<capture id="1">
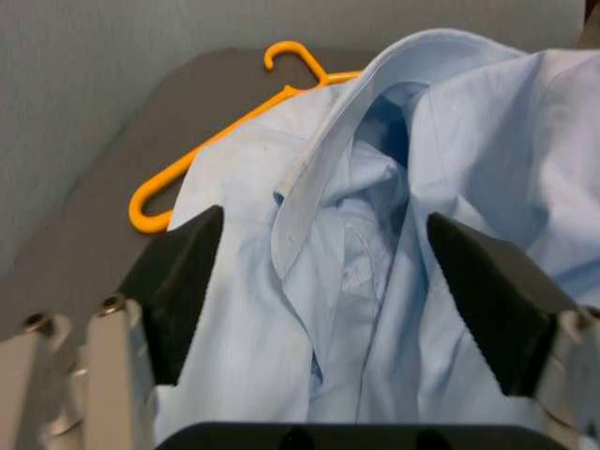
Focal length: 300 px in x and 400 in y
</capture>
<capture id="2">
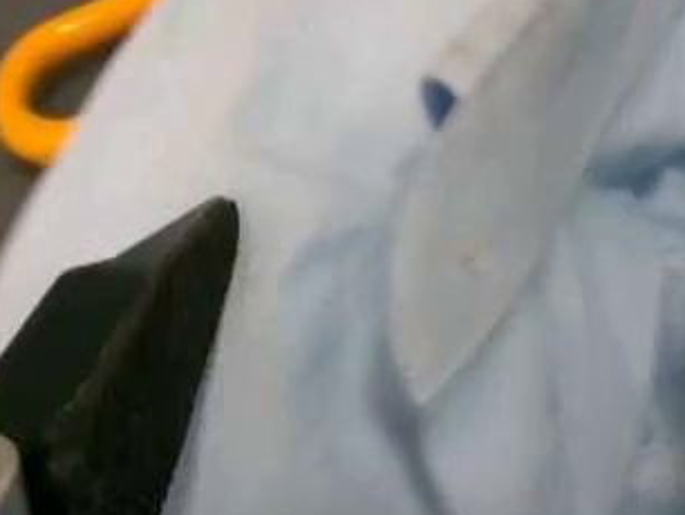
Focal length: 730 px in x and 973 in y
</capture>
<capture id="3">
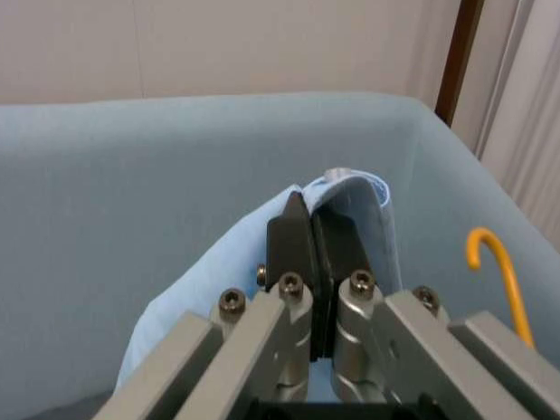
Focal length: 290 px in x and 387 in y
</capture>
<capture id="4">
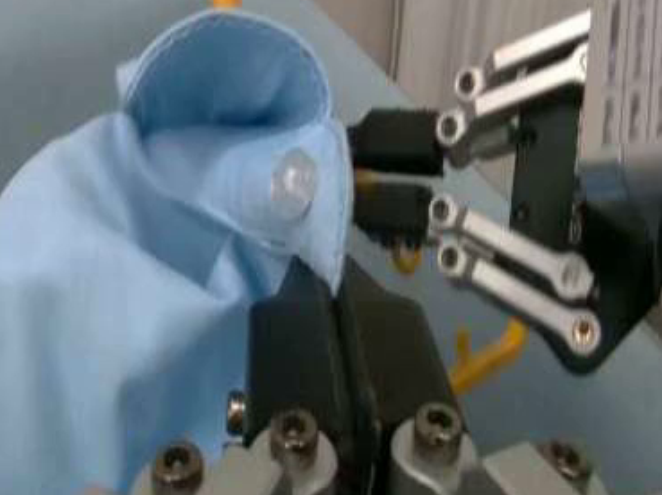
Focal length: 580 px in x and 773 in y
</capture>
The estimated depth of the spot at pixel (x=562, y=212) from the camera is 20.1 centimeters.
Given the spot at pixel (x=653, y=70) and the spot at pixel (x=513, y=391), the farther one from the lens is the spot at pixel (x=513, y=391).
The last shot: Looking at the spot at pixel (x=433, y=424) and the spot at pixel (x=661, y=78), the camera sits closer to the spot at pixel (x=433, y=424).
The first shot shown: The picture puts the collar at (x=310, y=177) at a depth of 19.2 centimeters.
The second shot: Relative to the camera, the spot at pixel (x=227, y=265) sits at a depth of 12.7 centimeters.
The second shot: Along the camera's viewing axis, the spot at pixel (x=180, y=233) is 11.5 centimeters out.
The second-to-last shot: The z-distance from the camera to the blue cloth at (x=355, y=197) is 12.6 centimeters.
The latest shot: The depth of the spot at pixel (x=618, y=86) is 15.9 centimeters.
